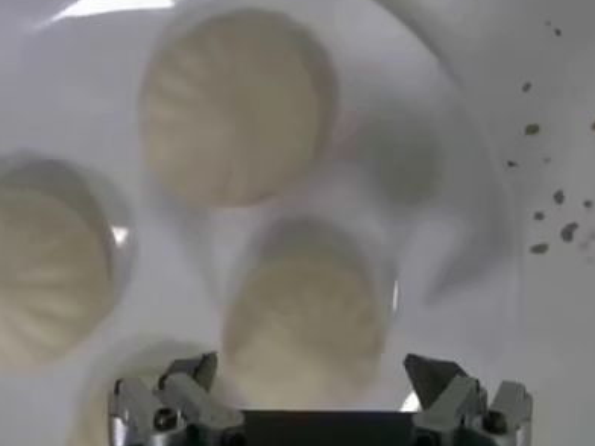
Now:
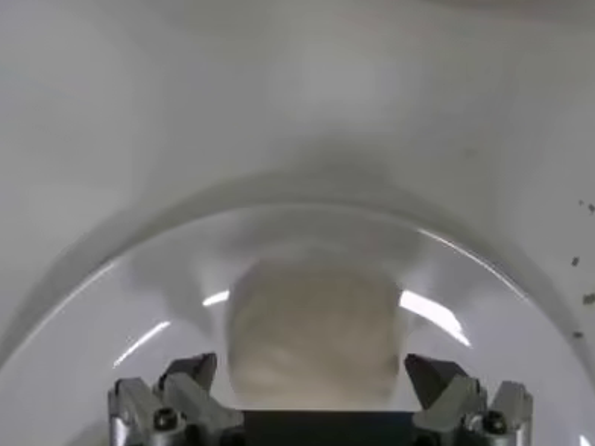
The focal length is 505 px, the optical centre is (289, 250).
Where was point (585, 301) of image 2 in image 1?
[527, 131]
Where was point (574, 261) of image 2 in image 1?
[526, 87]
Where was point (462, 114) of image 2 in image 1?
out of view
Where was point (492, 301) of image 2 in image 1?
[430, 107]
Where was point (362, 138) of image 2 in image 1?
out of view
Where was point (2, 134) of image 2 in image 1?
out of view
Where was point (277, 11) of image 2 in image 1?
out of view
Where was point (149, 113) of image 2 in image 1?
out of view
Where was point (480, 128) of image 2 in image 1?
out of view
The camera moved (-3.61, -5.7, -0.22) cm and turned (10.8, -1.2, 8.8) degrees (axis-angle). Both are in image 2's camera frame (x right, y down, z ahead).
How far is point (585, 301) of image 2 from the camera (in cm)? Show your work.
In image 1: (527, 131)
Lens distortion: small
With the camera's turn undone = (527, 131) rotated by (-10.8, 1.2, -8.8) degrees = (519, 193)
Shift in y = 193 - 301 = -108 px
Pixels from centre = 193 - 250 = -57 px
Depth = (focal length * move down - pixels from centre * move ahead) / shift = (505 * (-5.7) - (-57) * (-0.22)) / (-108) = (-2878.5 - 12.54) / (-108) = -2891.04 / (-108) = 26.8 cm
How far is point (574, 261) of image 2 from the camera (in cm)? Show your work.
In image 1: (526, 87)
Lens distortion: small
With the camera's turn undone = (526, 87) rotated by (-10.8, 1.2, -8.8) degrees = (508, 153)
Shift in y = 153 - 261 = -108 px
Pixels from centre = 153 - 250 = -97 px
Depth = (focal length * move down - pixels from centre * move ahead) / shift = (505 * (-5.7) - (-97) * (-0.22)) / (-108) = (-2878.5 - 21.34) / (-108) = -2899.84 / (-108) = 26.9 cm
